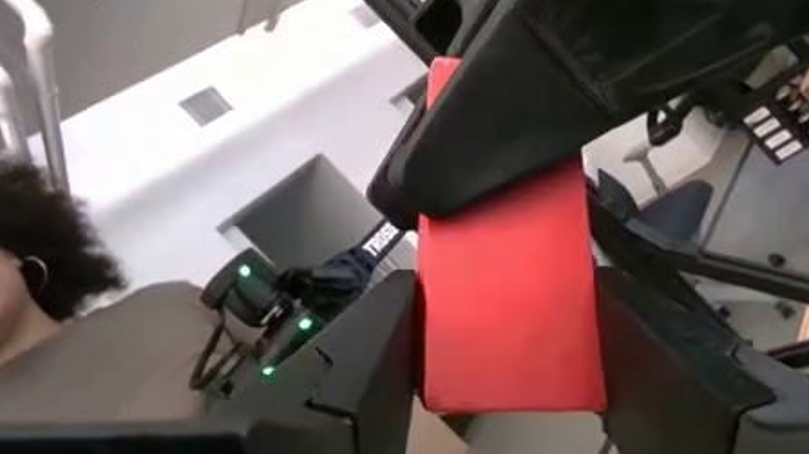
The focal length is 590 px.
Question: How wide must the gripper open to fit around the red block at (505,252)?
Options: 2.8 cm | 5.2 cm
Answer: 2.8 cm

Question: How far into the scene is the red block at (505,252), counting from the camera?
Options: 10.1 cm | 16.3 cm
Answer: 10.1 cm

